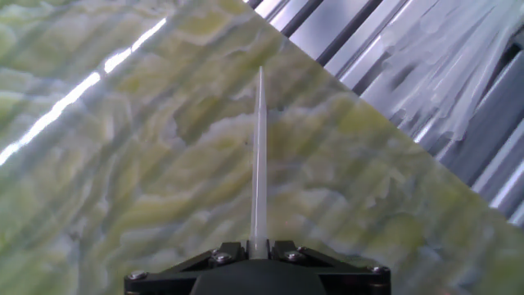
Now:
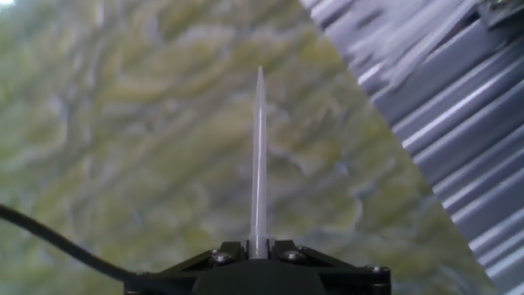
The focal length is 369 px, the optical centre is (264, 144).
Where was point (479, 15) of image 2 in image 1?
[519, 47]
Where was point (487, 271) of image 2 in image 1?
out of view
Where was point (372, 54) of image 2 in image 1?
[420, 111]
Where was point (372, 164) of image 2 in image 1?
[466, 238]
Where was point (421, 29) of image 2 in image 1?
[463, 75]
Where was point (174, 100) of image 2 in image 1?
[206, 209]
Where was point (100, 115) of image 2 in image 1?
[117, 248]
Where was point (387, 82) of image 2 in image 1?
[448, 137]
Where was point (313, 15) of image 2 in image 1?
[343, 85]
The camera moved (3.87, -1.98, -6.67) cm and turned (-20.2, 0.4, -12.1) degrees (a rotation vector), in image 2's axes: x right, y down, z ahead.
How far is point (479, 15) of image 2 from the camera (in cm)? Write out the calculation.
Match in image 1: (519, 47)
Lens distortion: small
Without the rotation = (519, 47) rotated by (20.2, -0.4, 12.1) degrees = (583, -42)
Disparity in x = 583 - 479 = 104 px
Pixels from centre = 583 - 264 = 319 px
Depth = (focal length × move right - pixels from centre × move ahead) / disparity = (369 × 3.87 - 319 × (-6.67)) / 104 = (1428.03 - (-2127.73)) / 104 = 3555.76 / 104 = 34.2 cm
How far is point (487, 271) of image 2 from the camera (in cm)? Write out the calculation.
Match in image 1: out of view, so can't triangulate
Depth ≈ 39.5 cm
